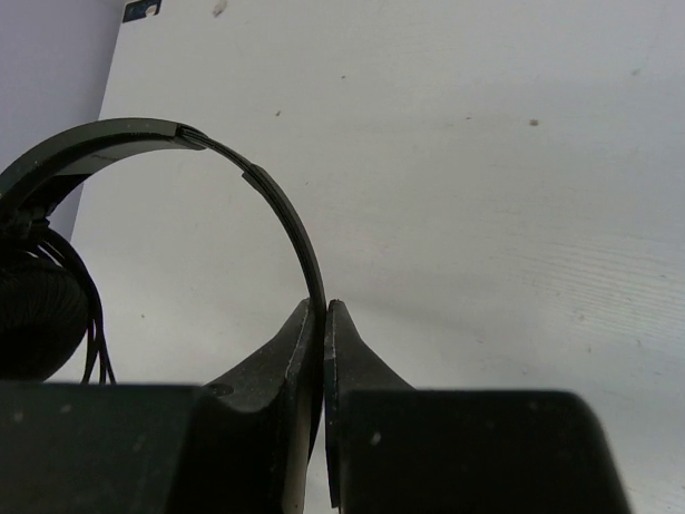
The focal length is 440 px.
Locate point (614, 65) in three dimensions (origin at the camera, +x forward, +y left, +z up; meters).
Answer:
(0.326, -0.204, 0.144)

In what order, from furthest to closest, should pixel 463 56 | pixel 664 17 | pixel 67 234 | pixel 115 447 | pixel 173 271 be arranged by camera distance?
1. pixel 67 234
2. pixel 173 271
3. pixel 463 56
4. pixel 664 17
5. pixel 115 447

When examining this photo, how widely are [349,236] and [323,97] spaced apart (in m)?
0.162

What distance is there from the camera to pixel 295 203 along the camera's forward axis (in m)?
0.477

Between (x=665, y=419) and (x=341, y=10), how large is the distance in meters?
0.477

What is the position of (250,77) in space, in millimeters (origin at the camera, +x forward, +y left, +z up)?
(547, 116, 225)

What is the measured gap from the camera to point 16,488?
29 millimetres

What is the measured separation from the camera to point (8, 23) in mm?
651

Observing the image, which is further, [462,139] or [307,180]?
[307,180]

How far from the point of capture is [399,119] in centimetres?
42.1

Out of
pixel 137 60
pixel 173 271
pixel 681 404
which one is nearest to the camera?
pixel 681 404

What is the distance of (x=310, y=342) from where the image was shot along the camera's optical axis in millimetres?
103

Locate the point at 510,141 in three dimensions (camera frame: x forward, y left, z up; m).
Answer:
(0.360, -0.139, 0.096)

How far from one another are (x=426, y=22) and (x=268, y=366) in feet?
1.395

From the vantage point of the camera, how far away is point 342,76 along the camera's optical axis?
0.466m

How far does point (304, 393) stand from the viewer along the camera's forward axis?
0.256ft

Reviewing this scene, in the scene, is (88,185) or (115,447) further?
(88,185)

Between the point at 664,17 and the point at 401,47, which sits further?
the point at 401,47

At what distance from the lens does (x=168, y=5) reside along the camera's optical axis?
0.677m

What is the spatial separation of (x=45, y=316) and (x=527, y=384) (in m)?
0.309

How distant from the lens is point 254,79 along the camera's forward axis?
54.2 cm

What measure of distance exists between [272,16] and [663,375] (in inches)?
21.47

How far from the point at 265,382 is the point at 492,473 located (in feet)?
0.180
